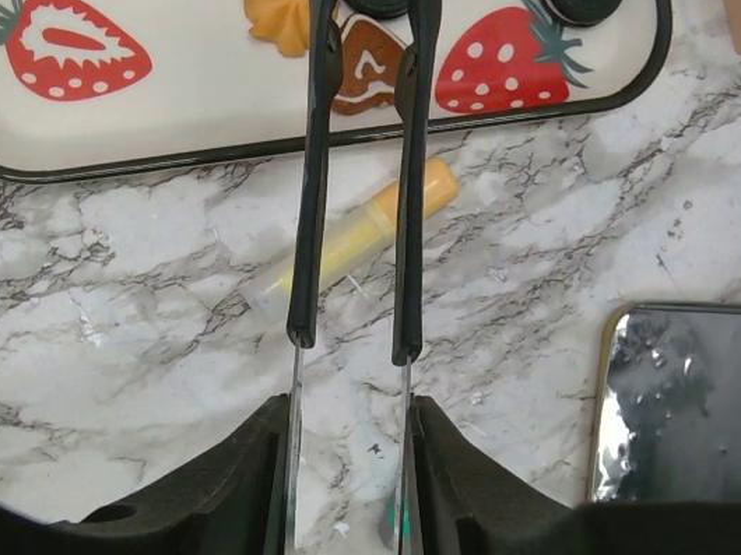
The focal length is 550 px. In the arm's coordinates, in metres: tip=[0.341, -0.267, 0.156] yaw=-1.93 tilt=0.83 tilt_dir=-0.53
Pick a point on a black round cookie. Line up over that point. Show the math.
Black round cookie: at (582, 17)
Going straight down, the gripper lands at: (315, 359)
Error right in the picture ≈ 0.134 m
Error up in the picture ≈ 0.173 m
Picture right, in the arm's axes = (cos(yaw), sin(yaw)) = (cos(-1.93), sin(-1.93)) = (-0.352, -0.936)
Picture up, in the arm's axes = (-sin(yaw), cos(yaw)) = (0.936, -0.352)
Move = error right × picture right + error up × picture up = 0.134 × (-0.352, -0.936) + 0.173 × (0.936, -0.352) = (0.115, -0.186) m
Goal = tip + move = (0.341, -0.267) + (0.115, -0.186) = (0.456, -0.453) m
Length of the move = √(0.115² + (-0.186)²) = 0.219 m
Lined up before the move (within 0.02 m)? 0.219 ≥ 0.02, so no
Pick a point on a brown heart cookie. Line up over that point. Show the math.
Brown heart cookie: at (373, 51)
Going straight down, the gripper lands at: (315, 359)
Error right in the picture ≈ 0.026 m
Error up in the picture ≈ 0.149 m
Picture right, in the arm's axes = (cos(yaw), sin(yaw)) = (cos(-1.93), sin(-1.93)) = (-0.352, -0.936)
Picture up, in the arm's axes = (-sin(yaw), cos(yaw)) = (0.936, -0.352)
Move = error right × picture right + error up × picture up = 0.026 × (-0.352, -0.936) + 0.149 × (0.936, -0.352) = (0.130, -0.077) m
Goal = tip + move = (0.341, -0.267) + (0.130, -0.077) = (0.471, -0.344) m
Length of the move = √(0.130² + (-0.077)²) = 0.151 m
Lined up before the move (within 0.02 m)? 0.151 ≥ 0.02, so no
